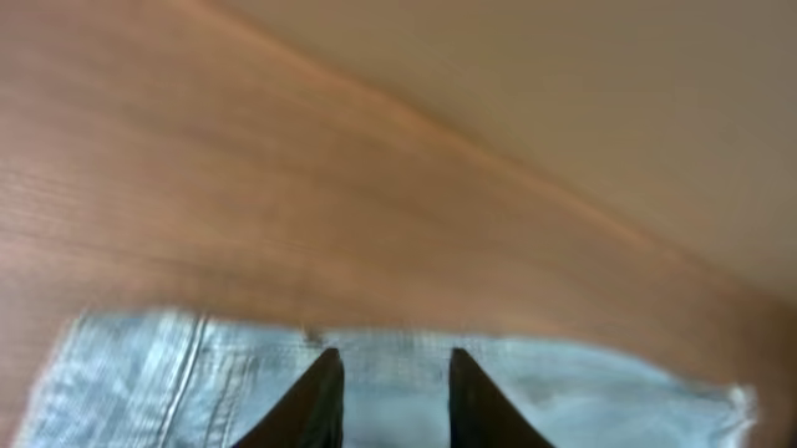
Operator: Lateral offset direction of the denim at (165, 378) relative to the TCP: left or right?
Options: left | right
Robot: left
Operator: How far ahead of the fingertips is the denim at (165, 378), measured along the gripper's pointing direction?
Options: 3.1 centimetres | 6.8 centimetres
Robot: 6.8 centimetres
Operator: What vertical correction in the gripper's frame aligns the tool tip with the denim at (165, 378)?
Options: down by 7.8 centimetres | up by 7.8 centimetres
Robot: down by 7.8 centimetres
